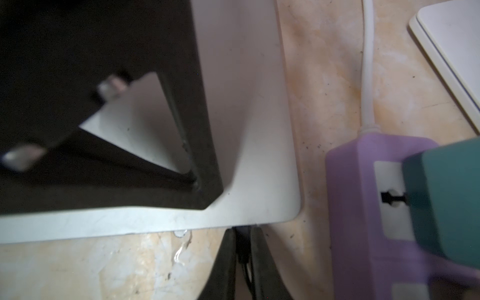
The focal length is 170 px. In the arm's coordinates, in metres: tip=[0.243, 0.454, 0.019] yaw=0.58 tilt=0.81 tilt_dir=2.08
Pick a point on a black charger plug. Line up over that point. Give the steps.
Black charger plug: at (243, 249)
Where the gripper would land: (241, 243)
Error right in the picture: about 0.001 m
Error up in the picture: about -0.003 m
Picture right, in the arm's axes = (cos(yaw), sin(yaw)) = (cos(0.58), sin(0.58)) = (0.836, 0.548)
Picture up, in the arm's axes = (-sin(yaw), cos(yaw)) = (-0.548, 0.836)
Move = error right * picture right + error up * picture up = 0.001 * (0.836, 0.548) + (-0.003) * (-0.548, 0.836) = (0.002, -0.002) m
New position = tip + move = (0.243, 0.454) + (0.002, -0.002) = (0.245, 0.452) m
Length of the move = sqrt(0.002^2 + (-0.002)^2) = 0.003 m
Lined up to begin with (within 0.02 m)? 0.003 < 0.02, so yes
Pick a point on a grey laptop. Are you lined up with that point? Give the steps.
Grey laptop: at (259, 155)
Where the gripper would land: (241, 243)
Error right in the picture: about 0.009 m
Error up in the picture: about 0.045 m
Picture right, in the arm's axes = (cos(yaw), sin(yaw)) = (cos(0.58), sin(0.58)) = (0.836, 0.548)
Picture up, in the arm's axes = (-sin(yaw), cos(yaw)) = (-0.548, 0.836)
Move = error right * picture right + error up * picture up = 0.009 * (0.836, 0.548) + 0.045 * (-0.548, 0.836) = (-0.017, 0.043) m
New position = tip + move = (0.243, 0.454) + (-0.017, 0.043) = (0.226, 0.497) m
Length of the move = sqrt((-0.017)^2 + 0.043^2) = 0.046 m
Lined up (within 0.02 m)? 0.046 >= 0.02, so no
